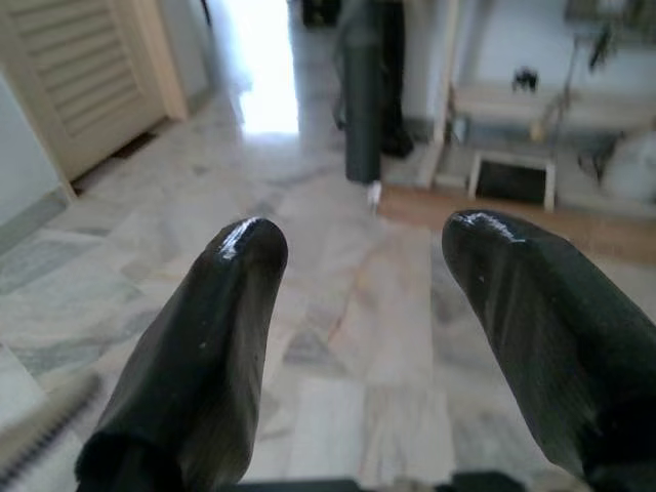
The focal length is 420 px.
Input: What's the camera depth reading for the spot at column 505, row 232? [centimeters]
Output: 8 centimeters
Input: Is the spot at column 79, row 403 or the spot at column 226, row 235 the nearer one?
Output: the spot at column 226, row 235
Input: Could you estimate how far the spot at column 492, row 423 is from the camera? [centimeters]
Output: 79 centimeters
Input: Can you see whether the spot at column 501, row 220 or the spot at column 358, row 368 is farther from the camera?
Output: the spot at column 358, row 368
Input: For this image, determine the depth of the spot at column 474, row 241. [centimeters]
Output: 9 centimeters
